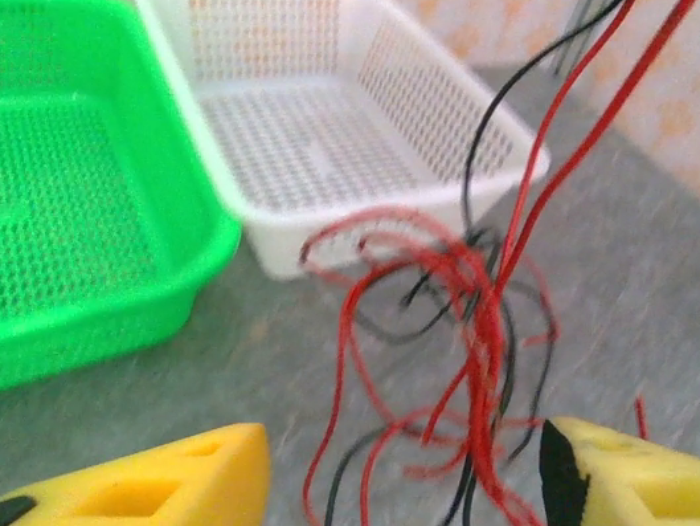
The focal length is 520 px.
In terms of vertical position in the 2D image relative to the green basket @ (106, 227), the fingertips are further down.
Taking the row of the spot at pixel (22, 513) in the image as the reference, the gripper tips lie above it.
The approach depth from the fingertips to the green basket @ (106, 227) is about 29.8cm.
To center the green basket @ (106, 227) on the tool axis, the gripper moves 23.0cm left and 8.4cm down.
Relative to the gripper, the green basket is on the left.
